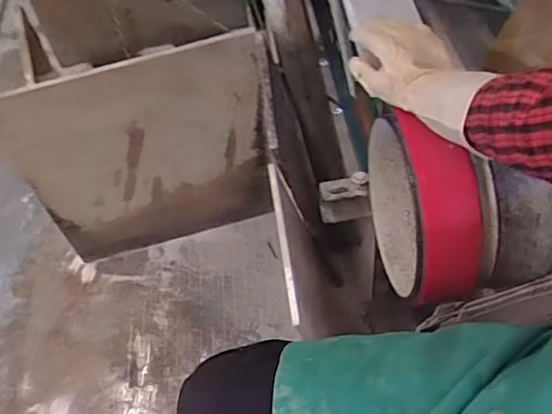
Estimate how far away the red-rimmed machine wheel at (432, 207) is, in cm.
77.9
